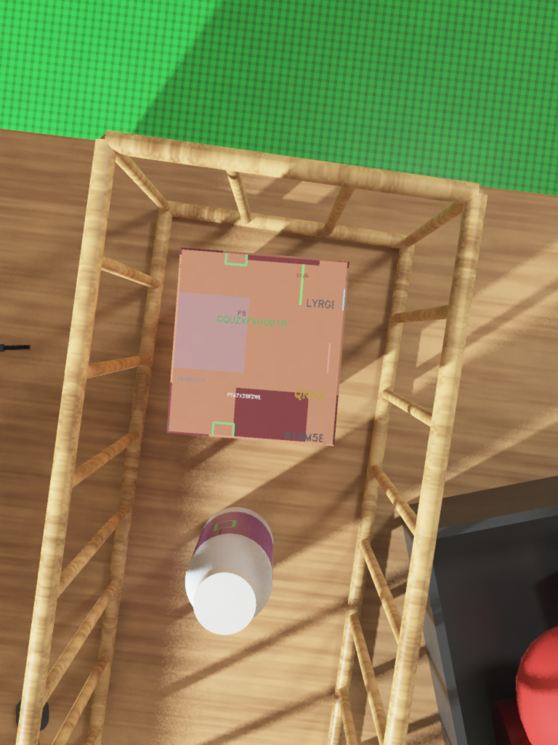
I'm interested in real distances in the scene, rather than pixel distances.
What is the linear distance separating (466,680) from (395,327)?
0.22 metres

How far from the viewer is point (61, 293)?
1.876 ft

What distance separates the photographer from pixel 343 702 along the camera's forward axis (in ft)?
1.80

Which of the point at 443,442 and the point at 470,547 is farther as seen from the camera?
the point at 470,547

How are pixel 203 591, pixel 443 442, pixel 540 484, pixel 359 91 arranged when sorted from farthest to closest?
pixel 359 91 > pixel 540 484 > pixel 203 591 > pixel 443 442

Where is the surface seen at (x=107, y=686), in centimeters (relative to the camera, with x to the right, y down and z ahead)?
(-10.4, 19.1, 57.4)

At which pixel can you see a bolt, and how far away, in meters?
(14,347), 0.570 meters

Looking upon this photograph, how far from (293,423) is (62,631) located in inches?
11.95

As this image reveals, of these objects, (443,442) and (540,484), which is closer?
(443,442)

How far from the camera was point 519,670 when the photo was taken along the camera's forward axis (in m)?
0.50

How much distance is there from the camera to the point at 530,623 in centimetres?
57.7

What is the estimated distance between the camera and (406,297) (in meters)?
0.56

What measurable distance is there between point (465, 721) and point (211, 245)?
0.33 m

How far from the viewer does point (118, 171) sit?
0.57 meters

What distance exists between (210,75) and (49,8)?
0.842 feet

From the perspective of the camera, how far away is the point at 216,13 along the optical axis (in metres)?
1.39

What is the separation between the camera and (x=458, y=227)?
0.57 metres

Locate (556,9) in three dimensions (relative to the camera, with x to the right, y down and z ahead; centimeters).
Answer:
(41.0, -53.5, 139.2)
